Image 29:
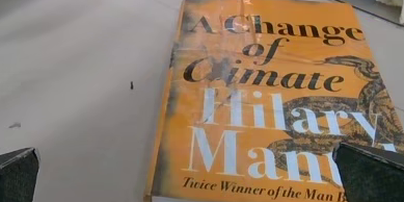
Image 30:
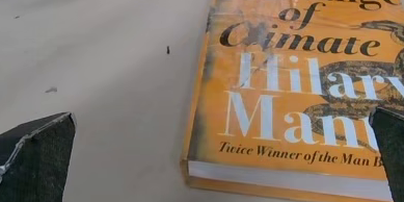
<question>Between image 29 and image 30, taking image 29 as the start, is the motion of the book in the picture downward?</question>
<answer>No.</answer>
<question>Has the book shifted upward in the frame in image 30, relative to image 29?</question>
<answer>Yes.</answer>
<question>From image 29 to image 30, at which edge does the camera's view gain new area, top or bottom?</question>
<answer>Bottom.</answer>
